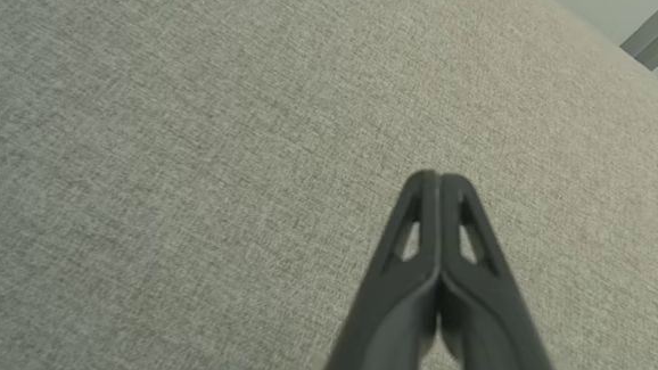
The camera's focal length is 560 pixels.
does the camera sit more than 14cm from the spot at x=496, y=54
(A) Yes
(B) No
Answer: A
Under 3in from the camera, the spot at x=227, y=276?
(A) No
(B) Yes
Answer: A
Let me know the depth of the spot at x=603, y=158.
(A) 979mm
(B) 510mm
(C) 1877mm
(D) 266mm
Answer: D
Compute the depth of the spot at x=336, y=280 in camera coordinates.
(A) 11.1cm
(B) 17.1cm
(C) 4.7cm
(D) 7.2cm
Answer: B
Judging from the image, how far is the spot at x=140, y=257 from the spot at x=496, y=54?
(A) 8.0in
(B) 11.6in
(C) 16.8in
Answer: A
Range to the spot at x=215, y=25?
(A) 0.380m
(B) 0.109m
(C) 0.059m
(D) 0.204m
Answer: D
